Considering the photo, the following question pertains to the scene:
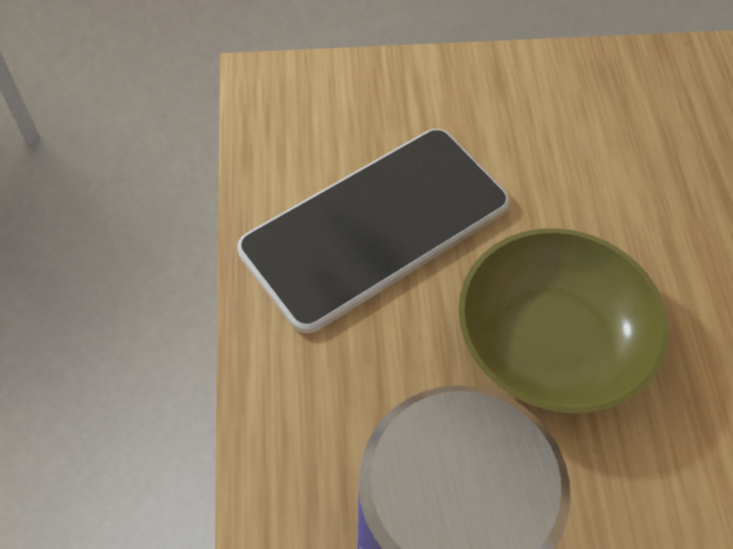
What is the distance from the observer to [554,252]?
47.3 centimetres

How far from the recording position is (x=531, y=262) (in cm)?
47.3

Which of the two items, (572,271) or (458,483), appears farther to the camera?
(572,271)

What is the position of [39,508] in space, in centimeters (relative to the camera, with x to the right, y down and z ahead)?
(-46.7, 33.4, 128.7)

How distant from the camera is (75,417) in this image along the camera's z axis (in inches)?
53.48

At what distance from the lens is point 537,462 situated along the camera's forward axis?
1.035 feet

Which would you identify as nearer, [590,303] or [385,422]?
[385,422]

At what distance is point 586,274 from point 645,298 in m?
0.034

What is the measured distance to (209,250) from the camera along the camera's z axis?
1.514 m

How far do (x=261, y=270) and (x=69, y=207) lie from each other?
1.179 m

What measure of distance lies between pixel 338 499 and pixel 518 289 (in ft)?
0.473

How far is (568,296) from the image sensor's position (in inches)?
18.58

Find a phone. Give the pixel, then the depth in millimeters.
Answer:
(371,229), 487 millimeters

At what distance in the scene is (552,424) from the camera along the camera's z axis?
440mm

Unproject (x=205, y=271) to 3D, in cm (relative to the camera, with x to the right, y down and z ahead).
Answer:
(-26.7, -0.4, 149.2)

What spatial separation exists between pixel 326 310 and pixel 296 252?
0.039 meters

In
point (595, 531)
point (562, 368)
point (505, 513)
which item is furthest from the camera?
point (562, 368)

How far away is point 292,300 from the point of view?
46.4 centimetres
